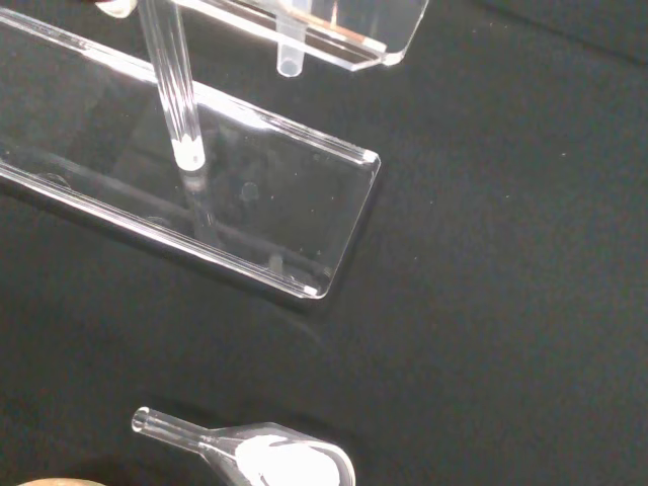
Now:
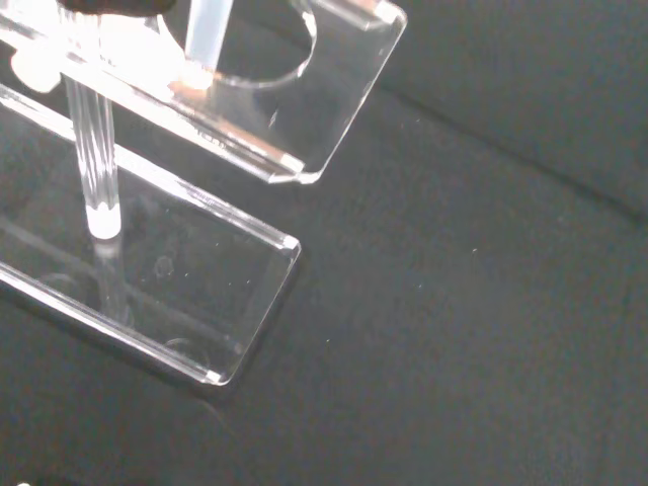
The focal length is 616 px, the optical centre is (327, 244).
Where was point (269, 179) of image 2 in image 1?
[352, 68]
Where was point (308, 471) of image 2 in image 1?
[406, 378]
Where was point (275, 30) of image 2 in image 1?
out of view
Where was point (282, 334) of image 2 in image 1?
[370, 251]
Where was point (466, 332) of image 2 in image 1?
[558, 237]
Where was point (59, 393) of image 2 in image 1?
[167, 317]
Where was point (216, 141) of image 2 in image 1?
[294, 34]
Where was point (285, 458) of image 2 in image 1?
[383, 367]
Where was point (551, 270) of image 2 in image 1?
[647, 167]
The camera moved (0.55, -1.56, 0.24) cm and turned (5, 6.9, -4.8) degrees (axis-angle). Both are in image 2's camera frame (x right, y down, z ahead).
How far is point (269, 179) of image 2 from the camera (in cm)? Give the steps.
In image 1: (352, 68)
Lens distortion: small
Without the rotation = (352, 68) rotated by (-5, -6.9, 4.8) degrees = (290, 124)
Parallax in y = 124 − 179 = -55 px
Pixels from centre = 124 − 244 = -120 px
Depth = (focal length × move down − pixels from centre × move ahead) / parallax = (616 × (-1.56) − (-120) × 0.24) / (-55) = (-960.96 − (-28.8)) / (-55) = -932.16 / (-55) = 16.9 cm
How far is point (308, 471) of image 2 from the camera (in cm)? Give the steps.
In image 1: (406, 378)
Lens distortion: small
Without the rotation = (406, 378) rotated by (-5, -6.9, 4.8) degrees = (318, 438)
Parallax in y = 438 − 471 = -33 px
Pixels from centre = 438 − 244 = 194 px
Depth = (focal length × move down − pixels from centre × move ahead) / parallax = (616 × (-1.56) − 194 × 0.24) / (-33) = (-960.96 − 46.56) / (-33) = -1007.52 / (-33) = 30.5 cm
